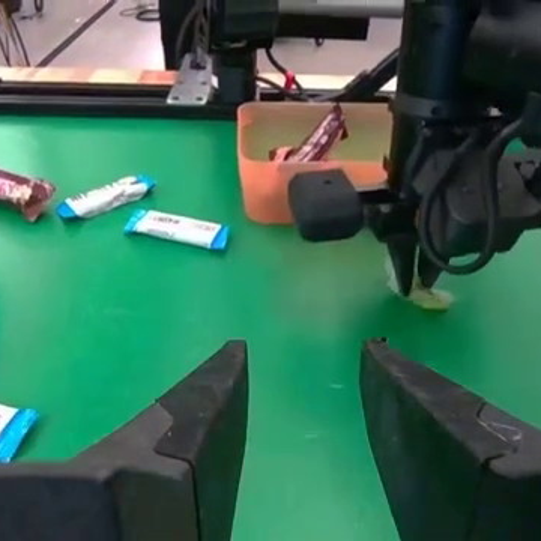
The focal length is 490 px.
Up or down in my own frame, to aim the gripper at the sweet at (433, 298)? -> Shift down.
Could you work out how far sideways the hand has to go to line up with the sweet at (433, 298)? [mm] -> 119 millimeters right, more or less.
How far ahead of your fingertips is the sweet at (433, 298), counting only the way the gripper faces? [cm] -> That'd be 24.2 centimeters.
